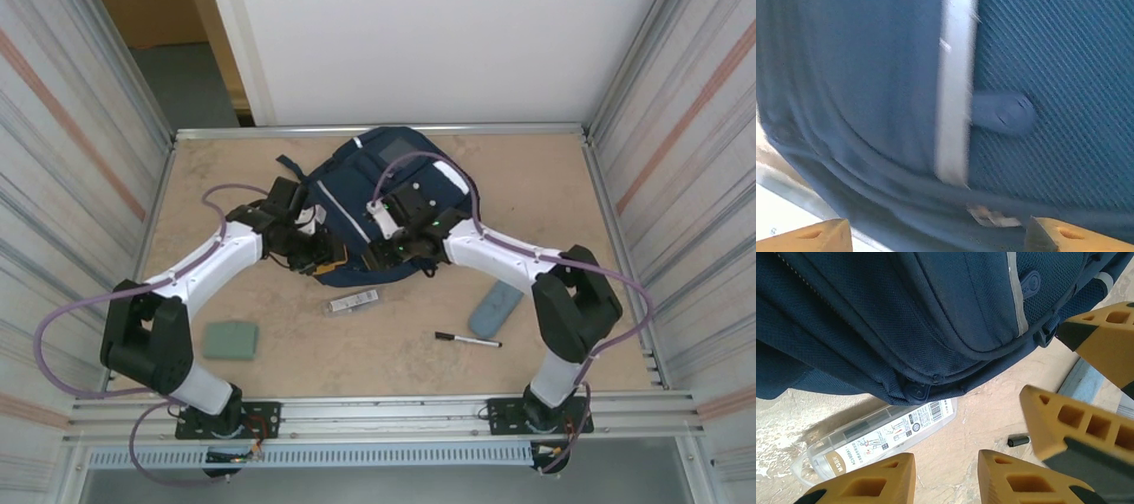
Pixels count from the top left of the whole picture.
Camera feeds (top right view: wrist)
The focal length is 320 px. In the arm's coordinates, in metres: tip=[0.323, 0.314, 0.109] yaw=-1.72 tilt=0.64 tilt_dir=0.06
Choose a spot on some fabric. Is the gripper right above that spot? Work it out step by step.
Fabric: pixel (1071, 21)
Where the gripper would land: (951, 219)
Offset right in the picture ≈ 0.042 m
Offset up in the picture ≈ 0.066 m
Picture right, in the arm's axes = (cos(yaw), sin(yaw)) = (cos(-1.72), sin(-1.72)) = (-0.149, -0.989)
Picture up, in the arm's axes = (-sin(yaw), cos(yaw)) = (0.989, -0.149)
Move = offset right × picture right + offset up × picture up = 0.042 × (-0.149, -0.989) + 0.066 × (0.989, -0.149) = (0.059, -0.051) m
Goal = tip + move = (0.323, 0.314) + (0.059, -0.051) = (0.382, 0.263) m
Distance to move = √(0.059² + (-0.051)²) = 0.078 m
Lined up (within 0.02 m)? 0.078 ≥ 0.02, so no
